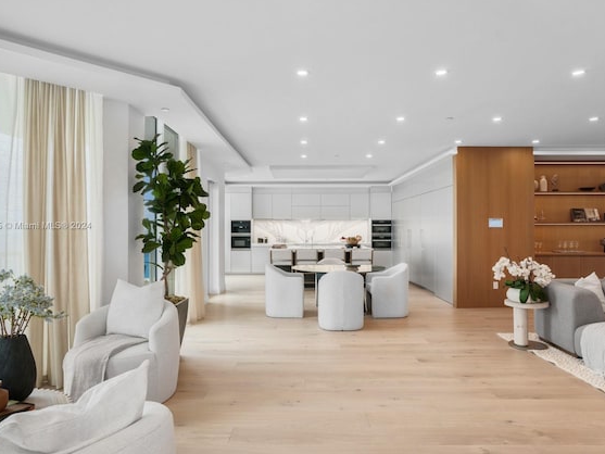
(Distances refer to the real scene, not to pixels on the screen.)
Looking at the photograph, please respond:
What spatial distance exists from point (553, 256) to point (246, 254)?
7.26 meters

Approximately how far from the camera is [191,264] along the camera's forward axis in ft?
18.3

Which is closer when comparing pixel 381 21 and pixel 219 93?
pixel 381 21

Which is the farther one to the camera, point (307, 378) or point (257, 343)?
point (257, 343)

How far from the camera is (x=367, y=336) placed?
4801 millimetres

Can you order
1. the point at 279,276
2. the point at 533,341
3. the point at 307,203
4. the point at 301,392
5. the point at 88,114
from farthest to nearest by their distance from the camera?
1. the point at 307,203
2. the point at 279,276
3. the point at 533,341
4. the point at 88,114
5. the point at 301,392

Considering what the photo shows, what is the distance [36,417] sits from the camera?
3.78 feet

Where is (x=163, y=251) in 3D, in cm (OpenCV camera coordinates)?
(-146, 26, 401)

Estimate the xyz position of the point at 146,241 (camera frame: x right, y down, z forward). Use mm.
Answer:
(-1613, 152, 3949)

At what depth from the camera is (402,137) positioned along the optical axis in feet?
19.1

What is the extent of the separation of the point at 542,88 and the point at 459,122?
1.23 m

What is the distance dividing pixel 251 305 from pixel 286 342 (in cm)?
224

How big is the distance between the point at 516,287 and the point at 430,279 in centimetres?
353

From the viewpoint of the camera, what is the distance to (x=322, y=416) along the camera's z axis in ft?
8.96

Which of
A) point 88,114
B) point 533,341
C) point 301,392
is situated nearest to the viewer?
point 301,392

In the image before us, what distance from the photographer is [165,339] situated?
115 inches

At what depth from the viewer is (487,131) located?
18.1 ft

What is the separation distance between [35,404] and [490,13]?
347cm

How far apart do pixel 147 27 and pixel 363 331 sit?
407 cm

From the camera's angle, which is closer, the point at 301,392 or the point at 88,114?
the point at 301,392

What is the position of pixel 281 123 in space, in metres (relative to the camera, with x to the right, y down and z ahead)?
(-0.27, -1.36, 5.03)

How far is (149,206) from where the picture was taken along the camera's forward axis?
414 centimetres

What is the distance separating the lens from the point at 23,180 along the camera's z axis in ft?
10.4
